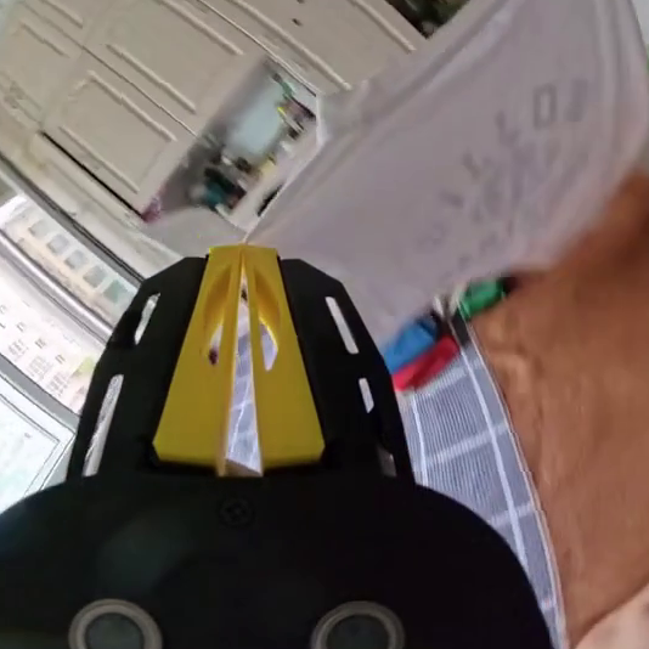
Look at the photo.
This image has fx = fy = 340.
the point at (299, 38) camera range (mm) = 1360
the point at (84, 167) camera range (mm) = 1661
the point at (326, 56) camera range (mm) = 1437
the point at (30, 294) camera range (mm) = 1978
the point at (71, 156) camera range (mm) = 1593
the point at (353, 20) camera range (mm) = 1325
